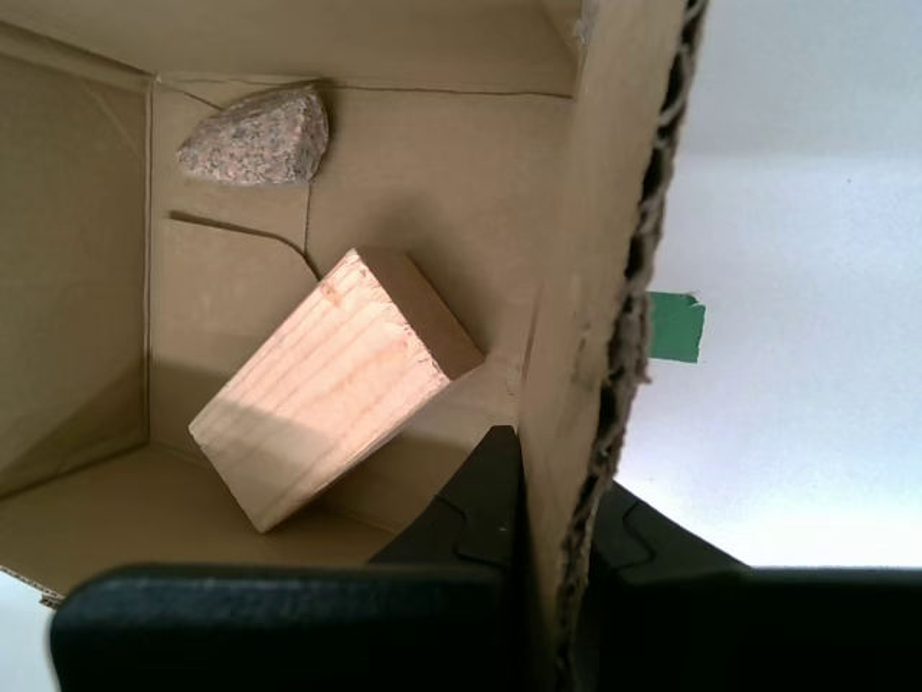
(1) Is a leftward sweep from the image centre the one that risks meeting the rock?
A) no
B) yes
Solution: B
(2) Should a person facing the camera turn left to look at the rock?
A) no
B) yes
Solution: A
